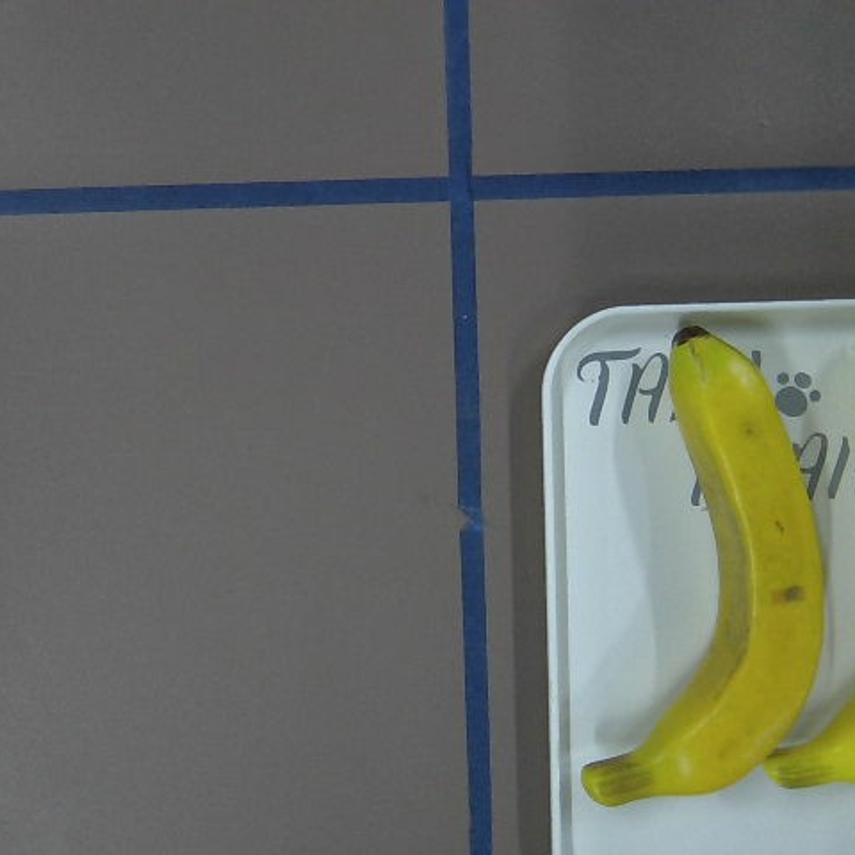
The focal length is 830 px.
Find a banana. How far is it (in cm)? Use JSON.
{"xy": [743, 699], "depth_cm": 32.1}
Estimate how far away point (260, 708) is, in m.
0.347
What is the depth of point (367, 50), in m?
0.332
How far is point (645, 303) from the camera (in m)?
0.345
